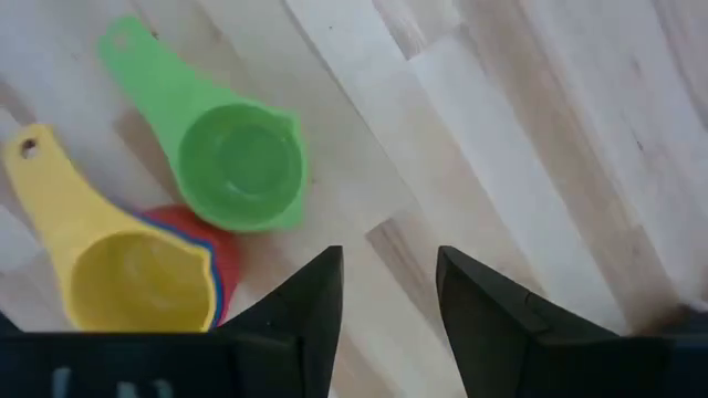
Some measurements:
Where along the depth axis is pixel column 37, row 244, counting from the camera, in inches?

About 9.3 inches from the camera.

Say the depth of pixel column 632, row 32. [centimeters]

It's about 23.5 centimeters away.

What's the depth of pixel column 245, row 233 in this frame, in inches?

I'd estimate 9.6 inches.

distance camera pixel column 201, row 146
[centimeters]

Roughly 21.5 centimeters.

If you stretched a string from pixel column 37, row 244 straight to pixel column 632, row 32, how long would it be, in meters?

It comes to 0.415 meters.

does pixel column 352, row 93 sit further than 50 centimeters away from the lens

no

